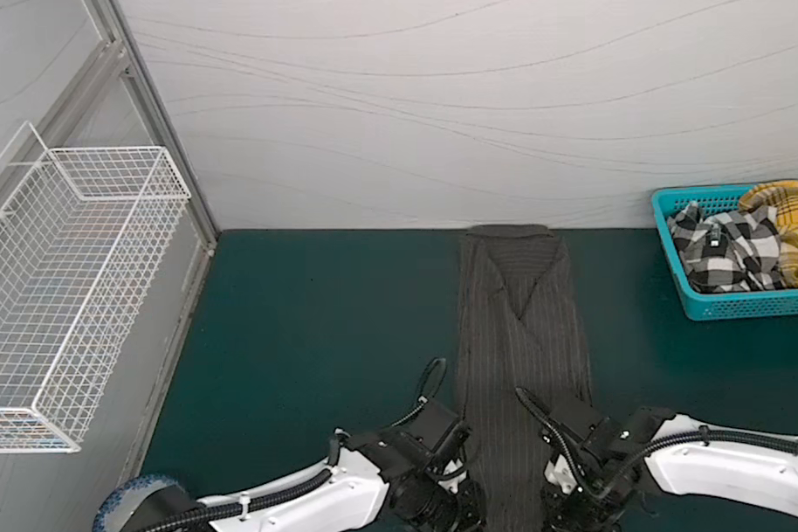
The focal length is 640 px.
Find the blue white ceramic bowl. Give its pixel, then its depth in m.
(130, 491), 0.862 m
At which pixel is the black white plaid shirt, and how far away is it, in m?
(721, 252), 1.082 m
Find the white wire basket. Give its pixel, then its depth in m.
(17, 329), 0.699 m
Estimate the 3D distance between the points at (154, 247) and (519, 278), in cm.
60.5
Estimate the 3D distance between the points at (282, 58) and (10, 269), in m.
0.489
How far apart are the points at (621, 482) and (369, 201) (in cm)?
78.4
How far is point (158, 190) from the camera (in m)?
0.755
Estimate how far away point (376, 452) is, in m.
0.642
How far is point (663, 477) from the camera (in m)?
0.608
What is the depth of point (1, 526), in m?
0.726
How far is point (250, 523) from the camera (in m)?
0.482
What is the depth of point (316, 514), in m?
0.532
